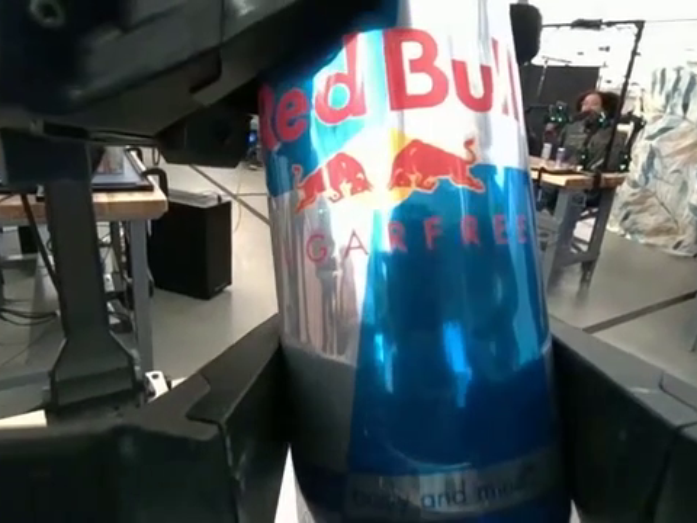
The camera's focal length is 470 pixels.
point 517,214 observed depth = 80 mm.
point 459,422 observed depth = 73 mm.
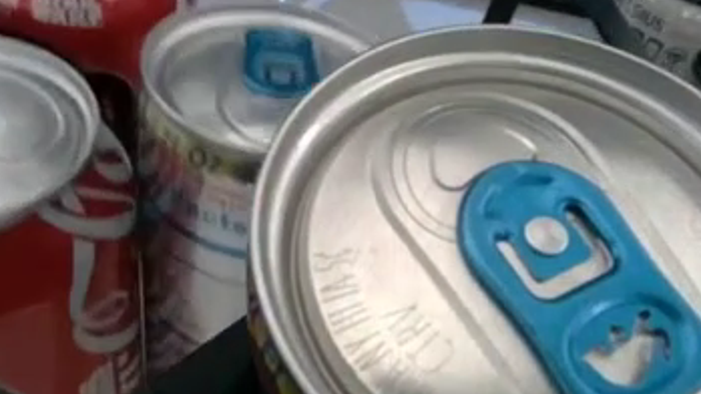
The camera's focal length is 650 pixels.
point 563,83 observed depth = 76 mm.
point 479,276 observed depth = 62 mm.
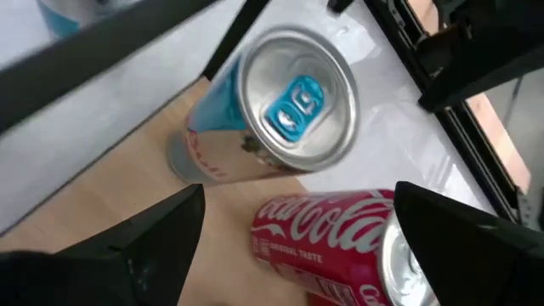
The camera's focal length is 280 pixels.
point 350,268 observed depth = 127 mm.
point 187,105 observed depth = 207 mm.
